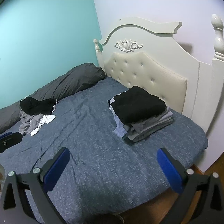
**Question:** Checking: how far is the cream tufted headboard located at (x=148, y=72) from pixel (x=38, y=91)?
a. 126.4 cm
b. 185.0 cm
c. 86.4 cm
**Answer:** a

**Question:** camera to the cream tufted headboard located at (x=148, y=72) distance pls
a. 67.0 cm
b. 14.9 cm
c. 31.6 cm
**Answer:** a

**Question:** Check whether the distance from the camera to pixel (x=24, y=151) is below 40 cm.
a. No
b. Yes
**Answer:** a

